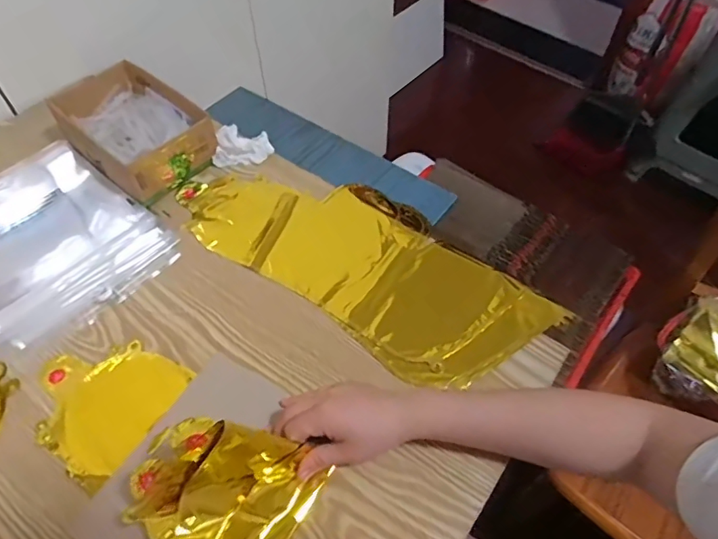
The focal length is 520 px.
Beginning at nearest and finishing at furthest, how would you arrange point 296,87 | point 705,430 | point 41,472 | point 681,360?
point 705,430 < point 41,472 < point 681,360 < point 296,87

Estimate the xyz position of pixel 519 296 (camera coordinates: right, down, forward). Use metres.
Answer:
(0.178, 0.029, 0.567)

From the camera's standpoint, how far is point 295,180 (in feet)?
2.204

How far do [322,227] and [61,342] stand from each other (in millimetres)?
305

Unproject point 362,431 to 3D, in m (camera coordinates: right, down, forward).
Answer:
(0.003, 0.139, 0.443)

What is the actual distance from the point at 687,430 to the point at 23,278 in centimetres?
67.8

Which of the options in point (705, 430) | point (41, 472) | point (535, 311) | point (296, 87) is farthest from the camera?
point (296, 87)

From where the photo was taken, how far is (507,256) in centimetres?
90.9

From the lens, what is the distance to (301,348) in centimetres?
53.8

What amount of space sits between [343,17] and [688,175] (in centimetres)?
129.3

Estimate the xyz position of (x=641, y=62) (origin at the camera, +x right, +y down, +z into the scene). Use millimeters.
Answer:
(941, -689, 1700)

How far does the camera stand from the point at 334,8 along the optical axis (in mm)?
1522

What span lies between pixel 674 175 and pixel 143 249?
6.064 ft

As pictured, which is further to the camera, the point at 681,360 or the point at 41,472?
the point at 681,360

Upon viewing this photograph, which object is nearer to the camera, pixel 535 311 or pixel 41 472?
pixel 41 472

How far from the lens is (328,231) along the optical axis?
630 mm

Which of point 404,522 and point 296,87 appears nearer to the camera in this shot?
point 404,522

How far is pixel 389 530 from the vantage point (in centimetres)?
43.5

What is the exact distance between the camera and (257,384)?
1.690 feet

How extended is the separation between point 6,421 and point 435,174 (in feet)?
2.611

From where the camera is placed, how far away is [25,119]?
737 millimetres

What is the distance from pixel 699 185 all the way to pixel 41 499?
2.037 m

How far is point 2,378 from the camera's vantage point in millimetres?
511
